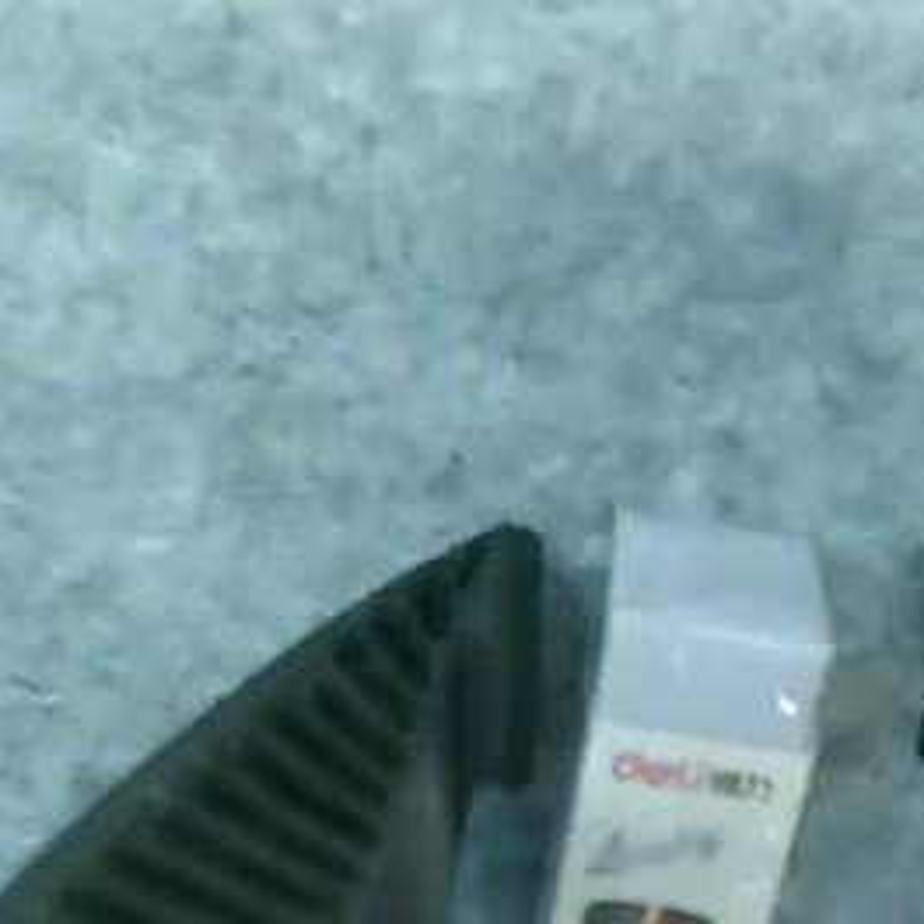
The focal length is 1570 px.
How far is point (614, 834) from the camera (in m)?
0.11
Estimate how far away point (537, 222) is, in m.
0.11
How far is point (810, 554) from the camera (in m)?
0.12
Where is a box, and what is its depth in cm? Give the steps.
Pixel: (684, 845)
Endpoints: (570, 813), (790, 854)
Apparent size = √((790 - 570)² + (854 - 813)²) = 224 px
True size ≈ 1.5 cm
Depth = focal length × true size / apparent size = 1570 × 1.5 / 224 = 10.5 cm
